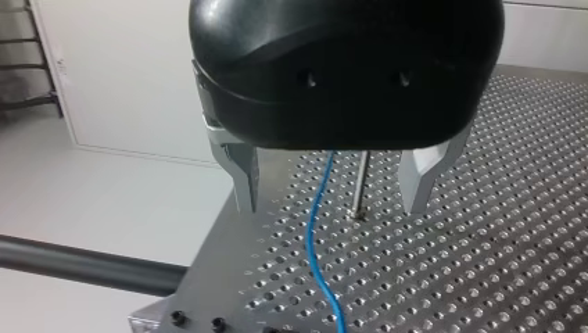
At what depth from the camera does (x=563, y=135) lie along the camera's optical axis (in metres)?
0.578

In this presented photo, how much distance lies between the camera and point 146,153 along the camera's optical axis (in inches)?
65.52

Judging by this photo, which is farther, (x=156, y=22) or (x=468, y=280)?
(x=156, y=22)

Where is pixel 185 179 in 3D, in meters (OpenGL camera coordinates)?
(-0.423, -0.015, -1.585)

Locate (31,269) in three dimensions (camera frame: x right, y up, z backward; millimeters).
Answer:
(-247, -87, -392)

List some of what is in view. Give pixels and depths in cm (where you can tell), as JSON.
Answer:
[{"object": "cable", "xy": [311, 240]}, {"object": "thin post", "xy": [359, 183], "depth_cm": 39.8}]

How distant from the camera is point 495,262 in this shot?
373 millimetres

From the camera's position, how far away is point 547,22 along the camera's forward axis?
41.29 inches

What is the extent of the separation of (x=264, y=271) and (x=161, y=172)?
134.7 cm

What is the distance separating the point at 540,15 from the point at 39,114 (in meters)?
1.973

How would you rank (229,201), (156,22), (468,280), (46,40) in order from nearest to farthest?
(468,280) < (229,201) < (156,22) < (46,40)

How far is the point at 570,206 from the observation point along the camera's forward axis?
445 millimetres

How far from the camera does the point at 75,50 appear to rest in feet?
4.789

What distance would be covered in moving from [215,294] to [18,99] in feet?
6.379

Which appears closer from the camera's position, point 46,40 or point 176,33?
point 176,33

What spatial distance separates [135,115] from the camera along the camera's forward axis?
1.573 m

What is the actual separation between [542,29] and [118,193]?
138.4 centimetres

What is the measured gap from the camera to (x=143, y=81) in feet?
4.868
